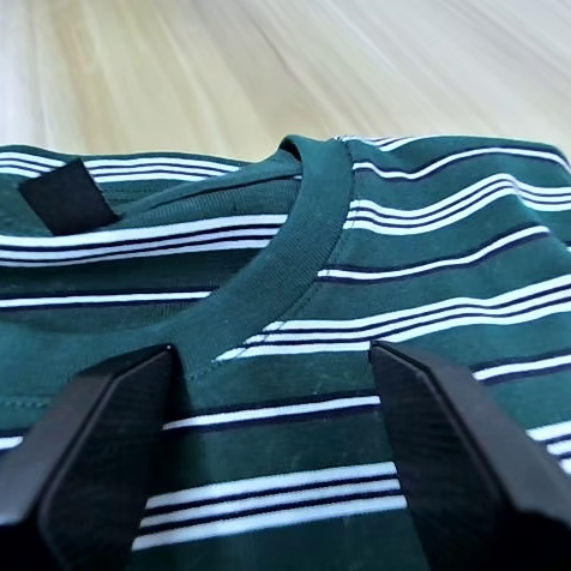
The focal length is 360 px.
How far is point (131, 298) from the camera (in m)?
0.11
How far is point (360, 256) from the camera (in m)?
0.12
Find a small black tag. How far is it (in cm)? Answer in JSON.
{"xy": [70, 193], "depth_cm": 10.9}
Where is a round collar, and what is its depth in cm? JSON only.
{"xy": [287, 263], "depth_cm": 11.5}
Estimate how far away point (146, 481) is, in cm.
8.3
